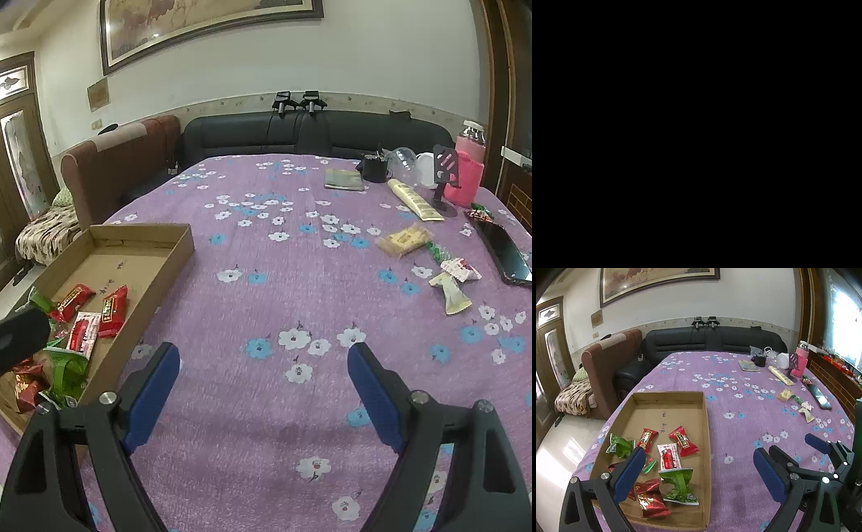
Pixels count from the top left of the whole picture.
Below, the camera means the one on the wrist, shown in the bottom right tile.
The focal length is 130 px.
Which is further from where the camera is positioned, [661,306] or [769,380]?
[661,306]

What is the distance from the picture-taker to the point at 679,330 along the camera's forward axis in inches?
55.39

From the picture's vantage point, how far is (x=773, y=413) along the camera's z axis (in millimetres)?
308

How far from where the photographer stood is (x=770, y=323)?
4.430 ft

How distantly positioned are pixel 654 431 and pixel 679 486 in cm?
13.8

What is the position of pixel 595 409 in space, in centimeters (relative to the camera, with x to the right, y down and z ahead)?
(-122.6, 8.2, 118.1)

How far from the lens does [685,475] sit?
167 millimetres

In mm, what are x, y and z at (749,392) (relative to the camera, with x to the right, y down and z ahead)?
(156, -24, 383)

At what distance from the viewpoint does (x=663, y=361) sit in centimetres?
62.2

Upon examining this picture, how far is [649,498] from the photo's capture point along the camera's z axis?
131 mm

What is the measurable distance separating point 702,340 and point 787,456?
4.891 ft

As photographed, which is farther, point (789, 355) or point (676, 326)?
point (676, 326)

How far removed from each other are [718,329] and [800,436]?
1.46 m

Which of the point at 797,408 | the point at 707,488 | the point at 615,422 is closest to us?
the point at 707,488

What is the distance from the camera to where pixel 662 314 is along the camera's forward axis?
57.09 inches

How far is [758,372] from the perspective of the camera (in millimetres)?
521

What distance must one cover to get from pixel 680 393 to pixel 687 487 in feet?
0.74
